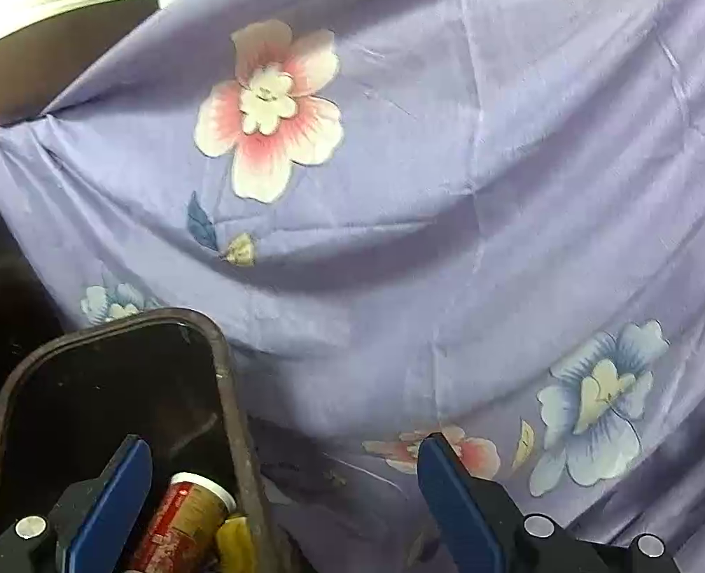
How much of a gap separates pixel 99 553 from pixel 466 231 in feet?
0.87

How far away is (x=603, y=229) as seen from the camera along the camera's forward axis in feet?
0.72

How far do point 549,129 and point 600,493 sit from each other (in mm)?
216

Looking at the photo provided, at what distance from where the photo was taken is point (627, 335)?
23.2cm

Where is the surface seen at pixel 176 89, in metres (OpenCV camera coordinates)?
(-0.163, -0.198, 0.367)

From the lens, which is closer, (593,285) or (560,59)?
(560,59)

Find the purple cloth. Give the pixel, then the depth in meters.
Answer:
(493, 189), 0.252 meters

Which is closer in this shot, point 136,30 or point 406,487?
point 136,30

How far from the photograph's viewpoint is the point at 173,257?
42.7 cm

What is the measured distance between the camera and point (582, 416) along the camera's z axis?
0.27 m

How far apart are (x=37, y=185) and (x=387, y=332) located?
0.47 m

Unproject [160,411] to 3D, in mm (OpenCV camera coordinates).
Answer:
(-201, 132, 409)

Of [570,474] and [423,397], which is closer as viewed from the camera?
[570,474]

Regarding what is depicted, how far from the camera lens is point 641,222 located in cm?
20.1

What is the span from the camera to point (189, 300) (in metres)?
0.45

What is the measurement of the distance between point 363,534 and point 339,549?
0.04 m

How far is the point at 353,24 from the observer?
0.887ft

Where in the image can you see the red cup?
[183, 533]

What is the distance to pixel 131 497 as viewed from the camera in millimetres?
83
